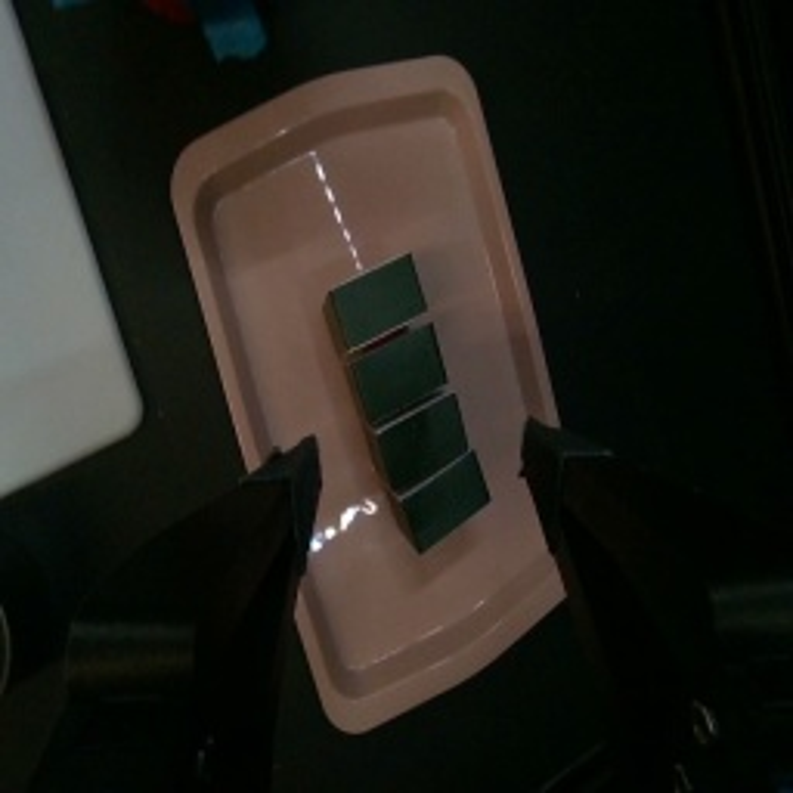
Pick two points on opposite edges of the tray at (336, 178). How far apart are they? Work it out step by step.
Physical size ≈ 15.6 cm
Edge pixels: (240, 431), (539, 352)
Size in pixels = √((539 − 240)² + (431 − 352)²) = 309 px
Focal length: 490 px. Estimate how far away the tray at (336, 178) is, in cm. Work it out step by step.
Distance from the camera = focal length × physical size ÷ size in pixels = 490 × 15.6 ÷ 309 = 24.7 cm
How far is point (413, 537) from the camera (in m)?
0.216
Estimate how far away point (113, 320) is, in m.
0.217
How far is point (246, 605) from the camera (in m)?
0.088
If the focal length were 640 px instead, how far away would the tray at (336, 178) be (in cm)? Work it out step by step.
Distance from the camera = focal length × physical size ÷ size in pixels = 640 × 15.6 ÷ 309 = 32.3 cm
